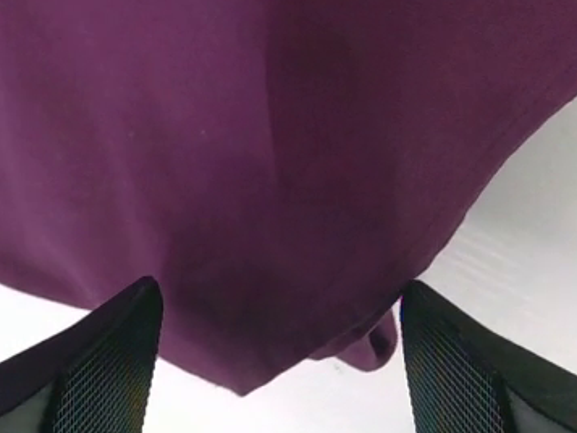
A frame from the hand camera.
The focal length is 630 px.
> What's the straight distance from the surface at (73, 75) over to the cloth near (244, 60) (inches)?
1.9 in.
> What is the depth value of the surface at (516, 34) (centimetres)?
12.8 cm.
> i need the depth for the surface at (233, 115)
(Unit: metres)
0.133 m.
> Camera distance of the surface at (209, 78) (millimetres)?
133 mm.
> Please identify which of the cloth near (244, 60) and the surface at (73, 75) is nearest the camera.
The cloth near (244, 60).
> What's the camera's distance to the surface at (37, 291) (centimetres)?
19.2 cm.
